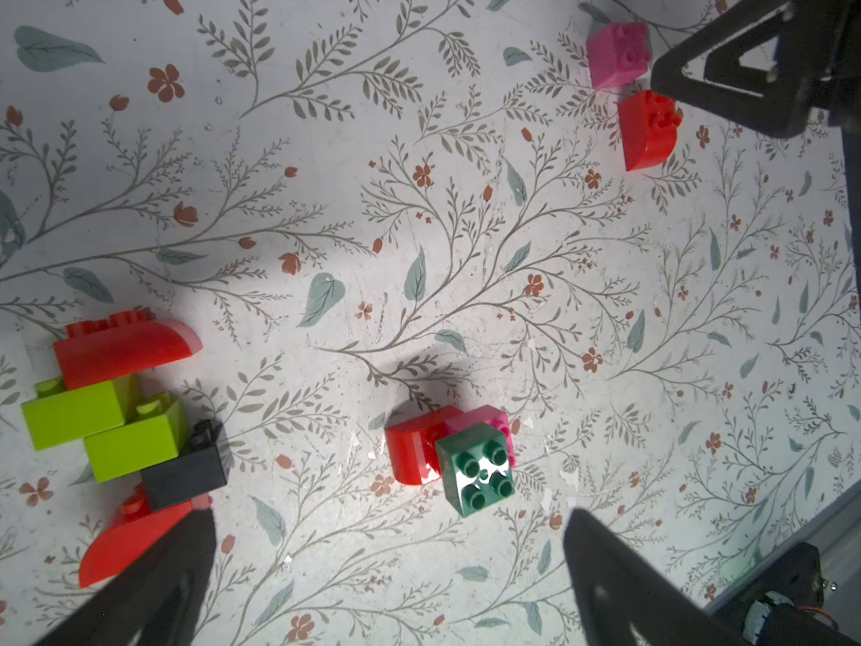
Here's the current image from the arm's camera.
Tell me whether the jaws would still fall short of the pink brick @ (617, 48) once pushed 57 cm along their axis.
No
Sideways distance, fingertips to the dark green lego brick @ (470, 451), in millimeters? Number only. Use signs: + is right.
42
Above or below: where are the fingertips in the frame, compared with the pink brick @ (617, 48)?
Below
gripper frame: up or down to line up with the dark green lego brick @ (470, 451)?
down
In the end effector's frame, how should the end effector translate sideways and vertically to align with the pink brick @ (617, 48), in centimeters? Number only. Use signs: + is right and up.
[16, 13]
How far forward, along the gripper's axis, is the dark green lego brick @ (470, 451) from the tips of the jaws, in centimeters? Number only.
7
